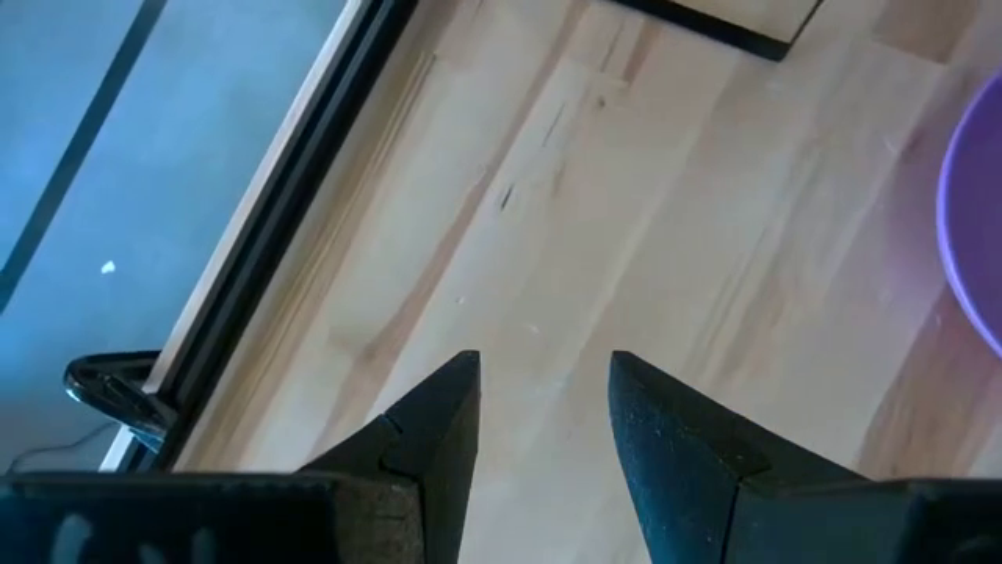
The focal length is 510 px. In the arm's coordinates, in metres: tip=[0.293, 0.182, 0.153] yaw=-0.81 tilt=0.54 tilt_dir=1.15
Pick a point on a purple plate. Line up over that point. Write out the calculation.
Purple plate: at (968, 202)
Going straight down, the gripper lands at: (594, 367)
Offset right in the image ≈ 0.174 m
Offset up in the image ≈ 0.075 m
Image right, in the arm's axes = (cos(yaw), sin(yaw)) = (cos(-0.81), sin(-0.81)) = (0.689, -0.724)
Image up, in the arm's axes = (-sin(yaw), cos(yaw)) = (0.724, 0.689)
Move = offset right × image right + offset up × image up = 0.174 × (0.689, -0.724) + 0.075 × (0.724, 0.689) = (0.174, -0.074) m
Goal = tip + move = (0.293, 0.182) + (0.174, -0.074) = (0.467, 0.108) m
Length of the move = √(0.174² + (-0.074)²) = 0.189 m
Lined up already (within 0.02 m)? 0.189 ≥ 0.02, so no
